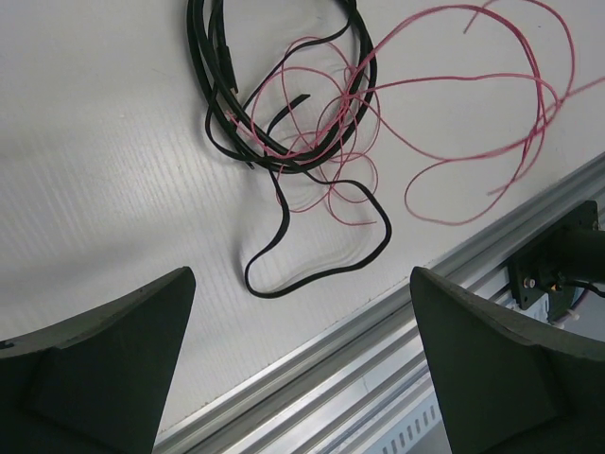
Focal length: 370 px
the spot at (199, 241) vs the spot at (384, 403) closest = spot at (199, 241)
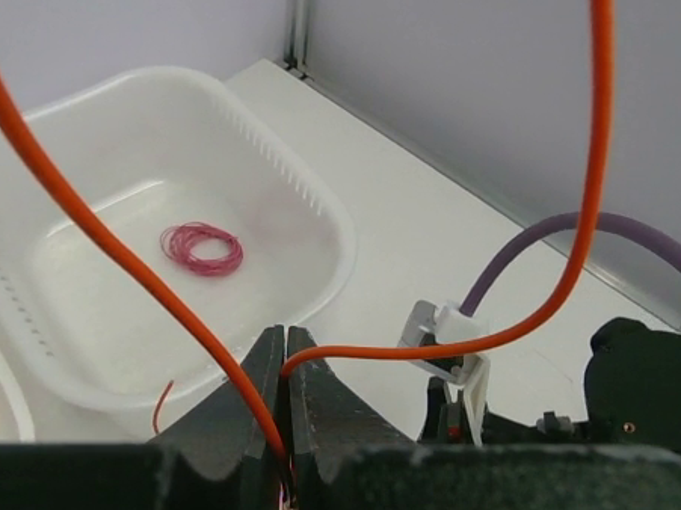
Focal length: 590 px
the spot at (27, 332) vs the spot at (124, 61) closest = spot at (27, 332)
